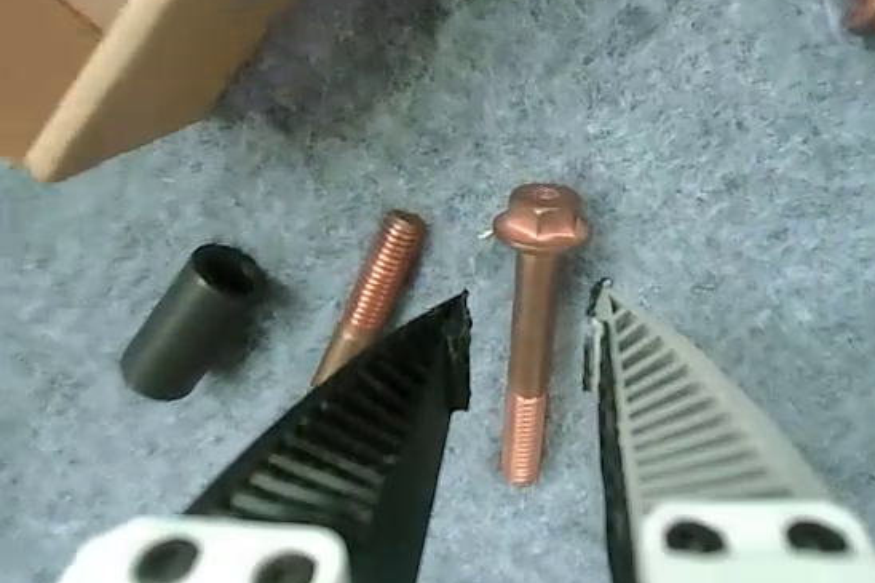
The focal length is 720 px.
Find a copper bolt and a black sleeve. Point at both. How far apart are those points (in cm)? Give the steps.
Copper bolt: pixel (530, 321), depth ≈ 15.6 cm
Black sleeve: pixel (194, 321), depth ≈ 15.6 cm
Difference across the image ≈ 7.3 cm
Depth difference = 15.6 - 15.6 = 0.0 cm
Straight-line distance = √(difference across the image² + depth difference²) = √(7.3² + 0.0²) = 7.3 cm
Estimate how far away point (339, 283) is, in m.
0.168
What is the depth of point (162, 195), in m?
0.165
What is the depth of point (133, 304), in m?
0.174
